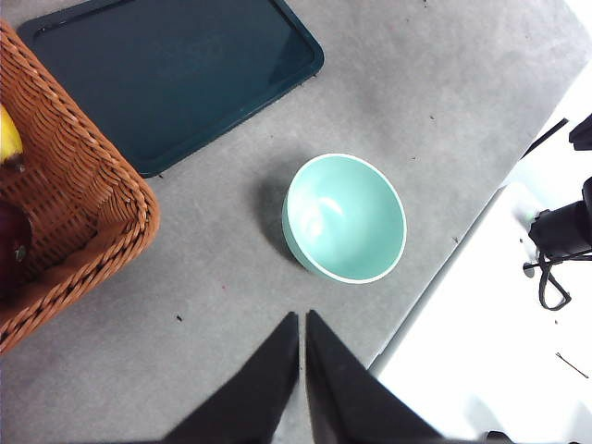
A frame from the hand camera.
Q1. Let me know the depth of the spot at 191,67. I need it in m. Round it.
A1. 0.41 meters

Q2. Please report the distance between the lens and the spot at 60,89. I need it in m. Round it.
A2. 0.29 meters

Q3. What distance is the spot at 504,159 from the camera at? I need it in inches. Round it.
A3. 22 inches

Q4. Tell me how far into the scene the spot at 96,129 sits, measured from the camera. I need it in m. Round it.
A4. 0.29 meters

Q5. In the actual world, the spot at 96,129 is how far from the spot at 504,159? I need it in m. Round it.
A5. 0.50 meters

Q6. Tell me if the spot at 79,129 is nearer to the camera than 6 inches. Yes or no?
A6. No

